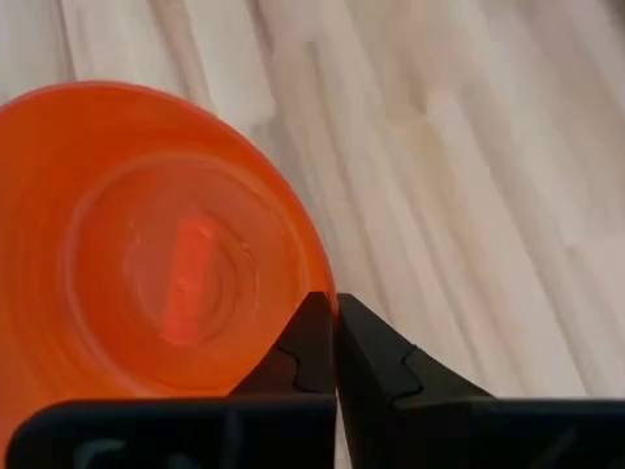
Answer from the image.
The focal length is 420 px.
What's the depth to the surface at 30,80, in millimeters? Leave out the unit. 318
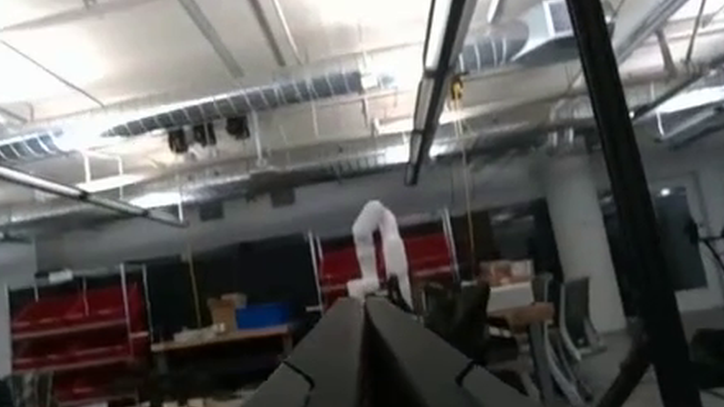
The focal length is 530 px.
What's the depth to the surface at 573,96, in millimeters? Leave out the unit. 5523
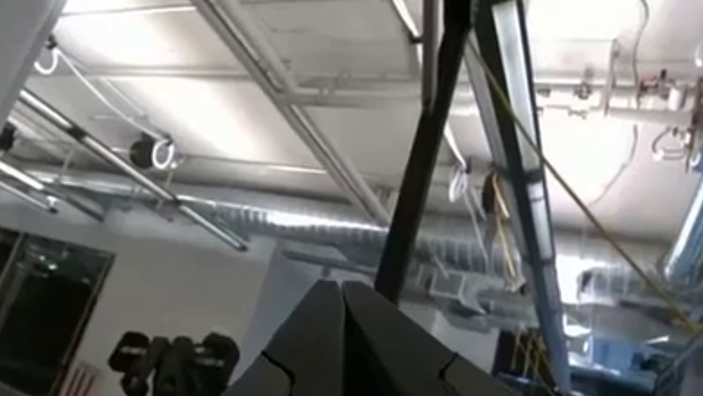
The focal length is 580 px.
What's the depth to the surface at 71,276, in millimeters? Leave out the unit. 5528
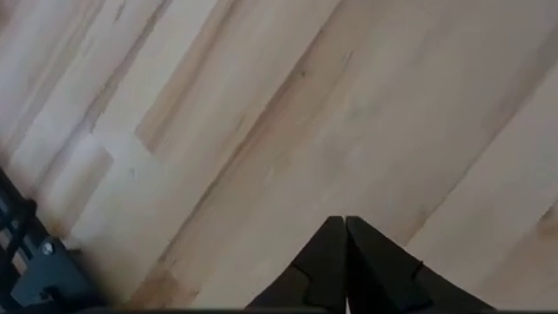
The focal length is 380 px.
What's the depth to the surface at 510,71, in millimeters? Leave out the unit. 214
